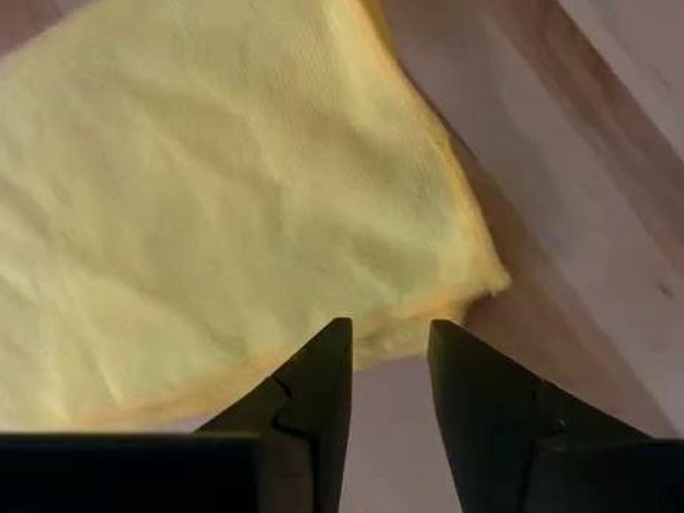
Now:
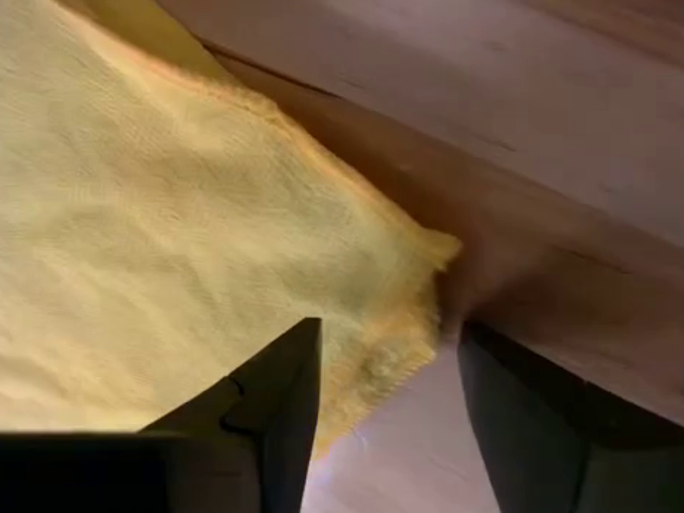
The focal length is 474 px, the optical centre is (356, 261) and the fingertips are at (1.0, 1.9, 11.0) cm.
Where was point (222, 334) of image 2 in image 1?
[270, 258]
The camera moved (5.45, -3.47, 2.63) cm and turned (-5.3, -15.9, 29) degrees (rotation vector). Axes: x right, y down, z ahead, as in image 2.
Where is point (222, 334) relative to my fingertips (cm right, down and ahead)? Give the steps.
Match in image 1: (270, 258)
Lens distortion: small
Corrected for the turn = (270, 258) rotated by (5.3, 15.9, -29) degrees = (395, 225)
Parallax in x = 395 − 222 = 173 px
Pixels from centre = 395 − 356 = 39 px
Depth = (focal length × move right − pixels from centre × move ahead) / parallax = (474 × 5.45 − 39 × 2.63) / 173 = (2583.3 − 102.57) / 173 = 2480.73 / 173 = 14.3 cm
Right of the camera = (x − centre x) × depth / focal length = (222 − 356) × 14.3 / 474 = -4.0 cm
Down from the camera = (y − centre y) × depth / focal length = (334 − 261) × 14.3 / 474 = 2.2 cm
From the fingertips = (right, down, depth) − fingertips = (-4.0, 2.2, 14.3) − (1.0, 1.9, 11.0) = (-5.0, 0.3, 3.3) cm
Between the fingers? no
